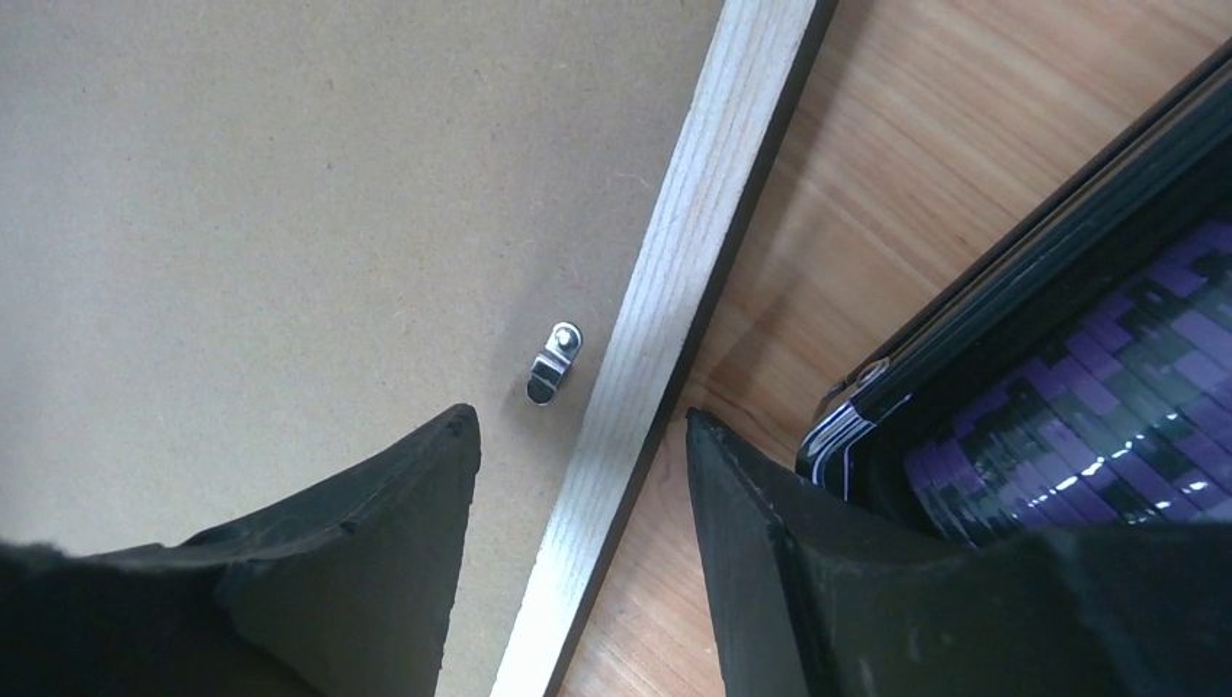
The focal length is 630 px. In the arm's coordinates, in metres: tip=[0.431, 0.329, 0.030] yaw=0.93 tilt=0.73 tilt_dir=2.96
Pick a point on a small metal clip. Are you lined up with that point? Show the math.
Small metal clip: pixel (558, 355)
Spot straight below the gripper: (584, 420)
Offset right in the picture ~ -0.009 m
Offset up in the picture ~ 0.014 m
Picture right, in the arm's axes = (cos(yaw), sin(yaw)) = (cos(0.93), sin(0.93)) = (0.598, 0.802)
Picture up, in the arm's axes = (-sin(yaw), cos(yaw)) = (-0.802, 0.598)
Move = offset right * picture right + offset up * picture up = -0.009 * (0.598, 0.802) + 0.014 * (-0.802, 0.598) = (-0.017, 0.001) m
Goal = tip + move = (0.431, 0.329) + (-0.017, 0.001) = (0.414, 0.330) m
Distance to move = sqrt((-0.017)**2 + 0.001**2) = 0.017 m
Lined up (within 0.02 m)? 0.017 < 0.02, so yes
